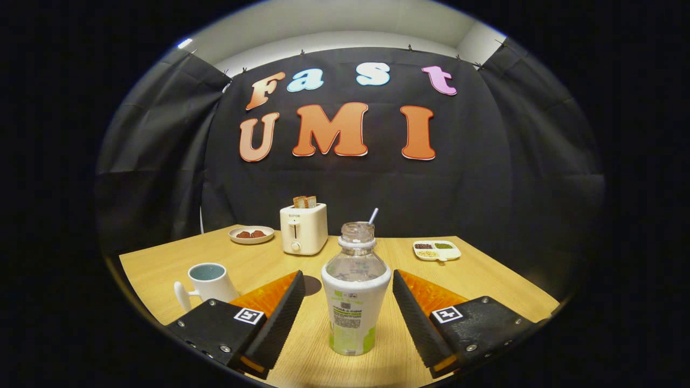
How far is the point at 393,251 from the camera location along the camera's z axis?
0.509 m

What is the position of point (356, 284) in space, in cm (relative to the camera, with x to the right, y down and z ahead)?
(0.5, 6.9, 11.4)

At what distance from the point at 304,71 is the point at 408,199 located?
978mm

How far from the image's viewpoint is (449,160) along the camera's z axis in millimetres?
647

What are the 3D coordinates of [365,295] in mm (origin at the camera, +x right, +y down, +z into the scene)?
(12, 81, 114)

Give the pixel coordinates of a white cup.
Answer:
[207, 282]

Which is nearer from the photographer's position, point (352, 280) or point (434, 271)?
point (352, 280)

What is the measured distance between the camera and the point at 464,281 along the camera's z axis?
29.1cm

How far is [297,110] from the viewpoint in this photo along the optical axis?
721 mm

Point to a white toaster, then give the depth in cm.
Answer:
(303, 228), 44.8 cm

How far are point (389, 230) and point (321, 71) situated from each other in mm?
1010

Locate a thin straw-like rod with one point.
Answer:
[373,215]

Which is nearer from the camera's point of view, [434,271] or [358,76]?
[434,271]

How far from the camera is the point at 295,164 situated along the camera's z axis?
29.27 inches

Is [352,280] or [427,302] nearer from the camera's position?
[427,302]

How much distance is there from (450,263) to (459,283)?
0.104 metres

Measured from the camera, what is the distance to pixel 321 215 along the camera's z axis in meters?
0.516

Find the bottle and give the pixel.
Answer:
[356, 302]

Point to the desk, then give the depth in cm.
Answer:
(485, 280), 27.0 cm

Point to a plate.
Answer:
(251, 235)

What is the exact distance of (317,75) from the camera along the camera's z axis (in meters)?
0.708

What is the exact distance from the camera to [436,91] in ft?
2.051

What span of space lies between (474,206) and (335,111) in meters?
0.786
